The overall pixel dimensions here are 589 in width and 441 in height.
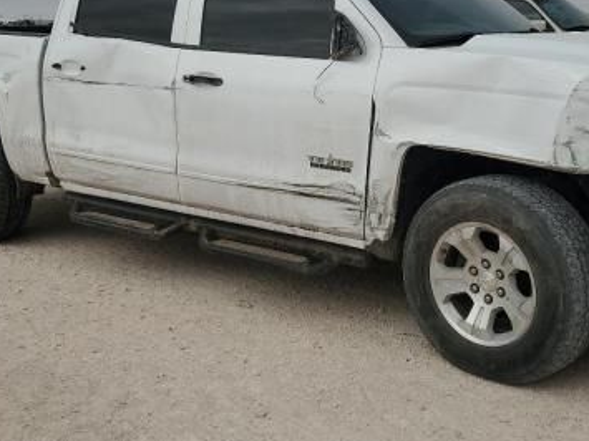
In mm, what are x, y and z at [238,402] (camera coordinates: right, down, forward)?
(-235, 761, 3746)

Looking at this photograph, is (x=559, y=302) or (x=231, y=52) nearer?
(x=559, y=302)

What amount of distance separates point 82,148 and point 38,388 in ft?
5.81

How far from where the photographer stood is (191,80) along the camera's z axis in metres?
4.61

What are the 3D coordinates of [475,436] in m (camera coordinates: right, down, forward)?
(0.70, 0.83, 3.42)

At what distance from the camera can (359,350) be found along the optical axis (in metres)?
4.28

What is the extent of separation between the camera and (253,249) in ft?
15.1

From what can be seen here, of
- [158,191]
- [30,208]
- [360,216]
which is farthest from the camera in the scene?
[30,208]

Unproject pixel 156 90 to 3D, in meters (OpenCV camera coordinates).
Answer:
(-0.75, -0.71, 4.78)

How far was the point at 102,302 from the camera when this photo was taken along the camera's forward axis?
5.00 m

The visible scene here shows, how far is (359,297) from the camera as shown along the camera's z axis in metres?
5.04

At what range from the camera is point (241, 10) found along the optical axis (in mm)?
4551

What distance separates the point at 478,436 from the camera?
11.2 ft

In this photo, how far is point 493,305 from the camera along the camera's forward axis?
3.81 m

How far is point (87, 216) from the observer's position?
17.6 ft

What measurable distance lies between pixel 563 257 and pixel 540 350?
41cm

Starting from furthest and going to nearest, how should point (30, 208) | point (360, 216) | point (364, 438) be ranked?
point (30, 208) → point (360, 216) → point (364, 438)

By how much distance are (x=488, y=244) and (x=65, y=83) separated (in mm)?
2757

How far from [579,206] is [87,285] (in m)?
2.91

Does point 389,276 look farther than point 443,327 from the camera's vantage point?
Yes

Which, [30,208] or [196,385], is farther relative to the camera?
[30,208]

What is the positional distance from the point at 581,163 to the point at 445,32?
3.76 ft

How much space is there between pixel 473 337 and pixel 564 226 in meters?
0.67
